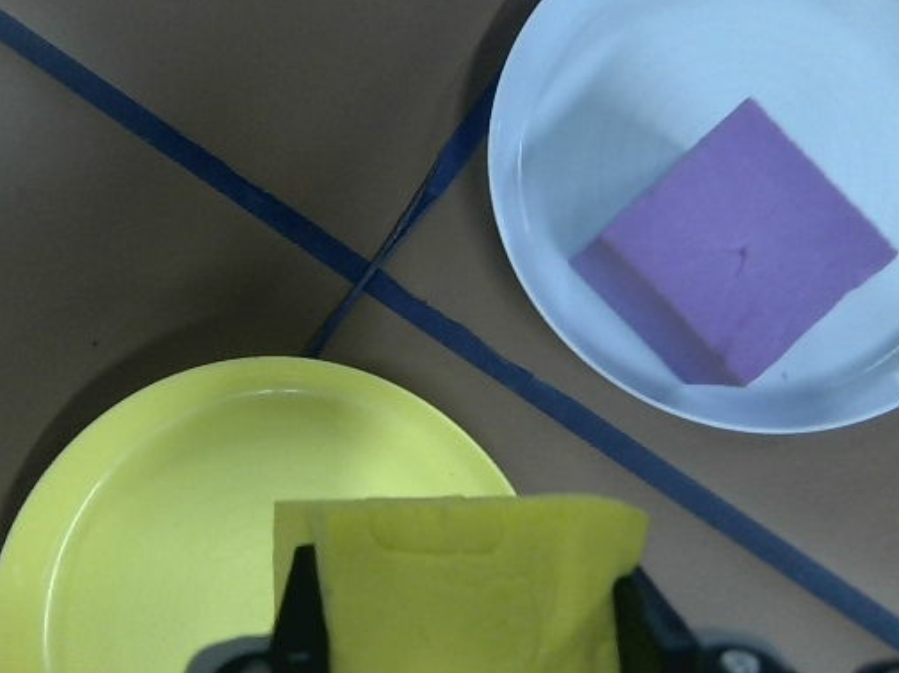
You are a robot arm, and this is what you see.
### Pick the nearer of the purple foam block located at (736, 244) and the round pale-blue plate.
The purple foam block.

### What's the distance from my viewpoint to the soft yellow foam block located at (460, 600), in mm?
142 mm.

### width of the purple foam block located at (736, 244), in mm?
72 mm.

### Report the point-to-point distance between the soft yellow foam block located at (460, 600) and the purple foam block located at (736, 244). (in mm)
136 mm.

